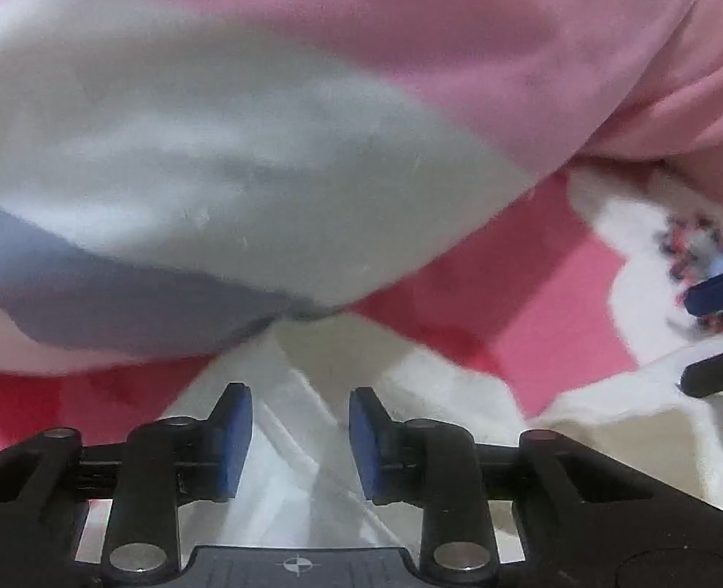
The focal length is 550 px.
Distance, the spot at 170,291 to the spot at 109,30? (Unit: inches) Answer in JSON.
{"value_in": 2.9}
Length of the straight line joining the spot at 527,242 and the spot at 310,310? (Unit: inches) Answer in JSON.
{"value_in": 6.2}
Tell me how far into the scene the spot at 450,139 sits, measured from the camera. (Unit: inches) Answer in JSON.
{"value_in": 5.4}
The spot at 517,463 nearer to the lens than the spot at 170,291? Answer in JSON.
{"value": true}
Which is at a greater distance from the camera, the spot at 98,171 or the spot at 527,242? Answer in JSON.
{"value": "spot at 527,242"}
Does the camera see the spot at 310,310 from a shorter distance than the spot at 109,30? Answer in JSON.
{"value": false}
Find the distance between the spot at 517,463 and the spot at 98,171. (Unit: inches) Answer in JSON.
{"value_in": 4.6}
